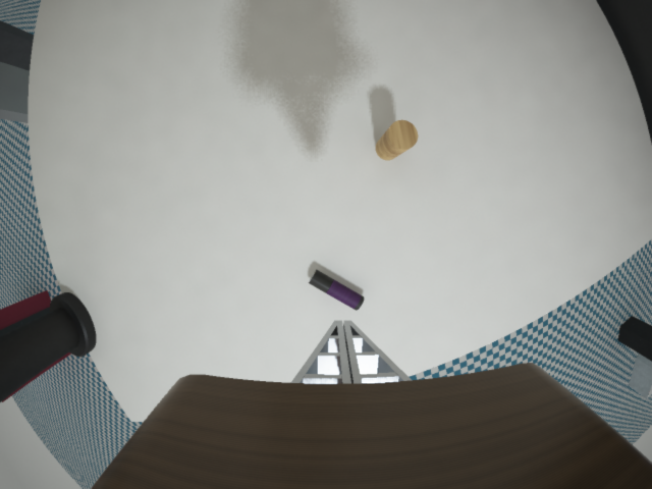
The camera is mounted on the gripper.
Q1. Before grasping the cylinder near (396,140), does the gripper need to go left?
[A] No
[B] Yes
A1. [A] No

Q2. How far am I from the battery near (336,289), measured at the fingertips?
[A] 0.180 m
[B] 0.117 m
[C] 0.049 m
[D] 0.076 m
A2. [B] 0.117 m

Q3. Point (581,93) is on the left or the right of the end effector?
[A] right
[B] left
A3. [A] right

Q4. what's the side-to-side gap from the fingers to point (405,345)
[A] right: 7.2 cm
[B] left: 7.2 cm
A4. [A] right: 7.2 cm

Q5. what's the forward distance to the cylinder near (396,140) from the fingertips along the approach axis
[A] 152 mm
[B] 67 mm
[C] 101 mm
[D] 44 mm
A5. [B] 67 mm

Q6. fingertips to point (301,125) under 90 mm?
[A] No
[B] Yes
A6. [A] No

